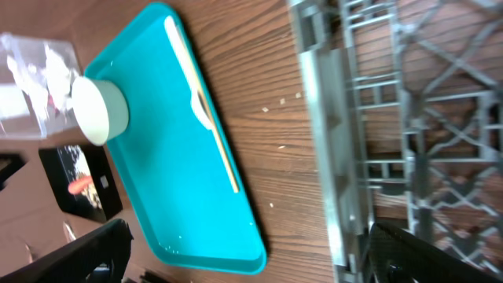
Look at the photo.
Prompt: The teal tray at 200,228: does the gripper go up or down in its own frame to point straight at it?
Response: Down.

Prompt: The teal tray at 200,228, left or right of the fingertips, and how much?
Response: 0.087 meters to the left.

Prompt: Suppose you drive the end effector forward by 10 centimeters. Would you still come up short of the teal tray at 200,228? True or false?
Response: True.

